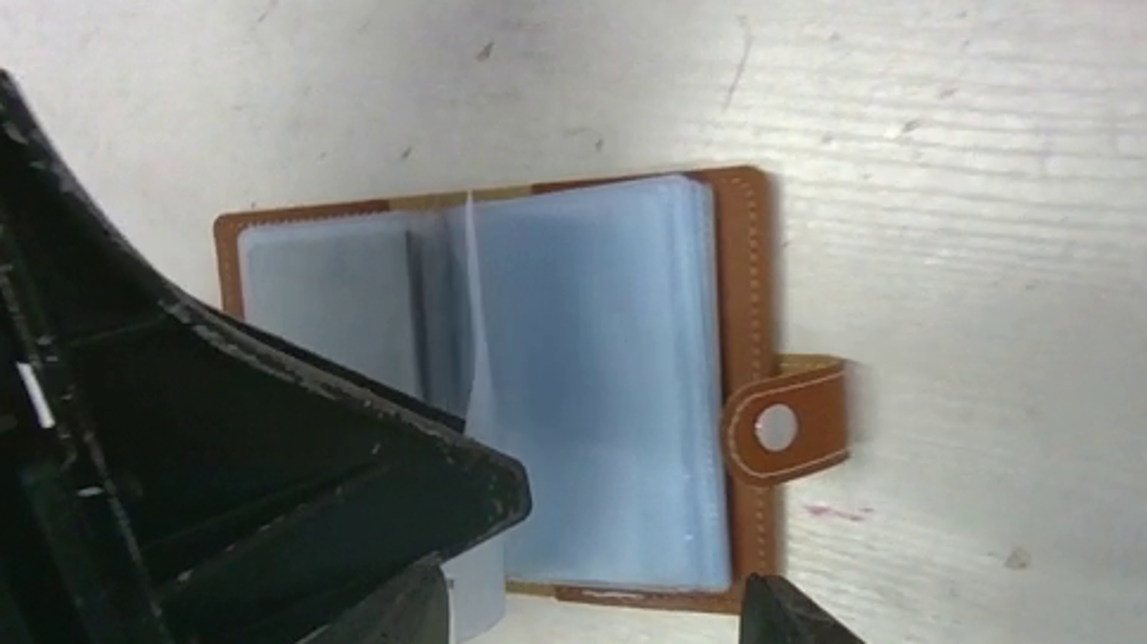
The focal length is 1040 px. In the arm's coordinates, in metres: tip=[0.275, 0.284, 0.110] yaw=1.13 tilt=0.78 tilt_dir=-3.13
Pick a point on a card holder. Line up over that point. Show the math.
Card holder: at (775, 431)
Spot straight below the gripper: (750, 481)
Gap right in the picture ~ 0.006 m
Gap up in the picture ~ 0.013 m
Picture right, in the arm's axes = (cos(yaw), sin(yaw)) = (cos(1.13), sin(1.13)) = (0.427, 0.904)
Picture up, in the arm's axes = (-sin(yaw), cos(yaw)) = (-0.904, 0.427)
Move = gap right * picture right + gap up * picture up = 0.006 * (0.427, 0.904) + 0.013 * (-0.904, 0.427) = (-0.009, 0.011) m
New position = tip + move = (0.275, 0.284) + (-0.009, 0.011) = (0.266, 0.295) m
Distance to move = sqrt((-0.009)**2 + 0.011**2) = 0.014 m
Lined up already (within 0.02 m)? 0.014 < 0.02, so yes
